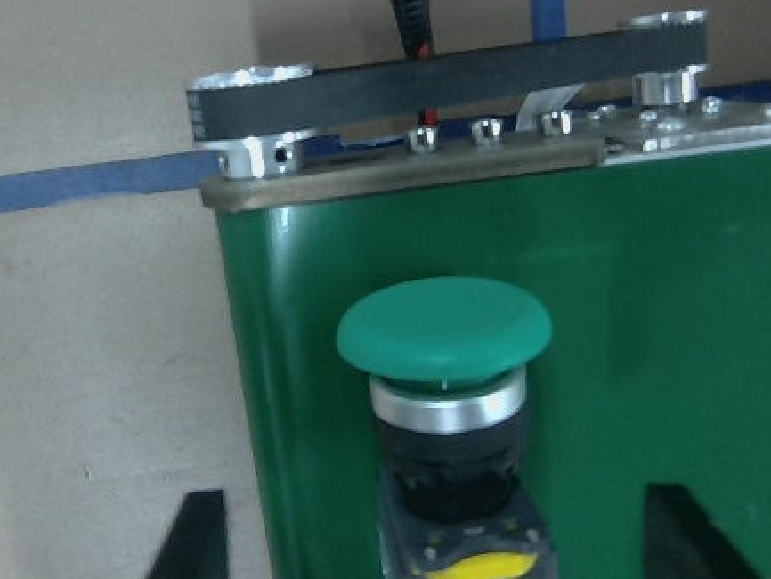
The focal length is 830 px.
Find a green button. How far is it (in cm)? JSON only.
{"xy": [451, 326], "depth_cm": 16.0}
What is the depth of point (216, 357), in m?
0.24
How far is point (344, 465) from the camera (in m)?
0.18
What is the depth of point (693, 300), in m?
0.18
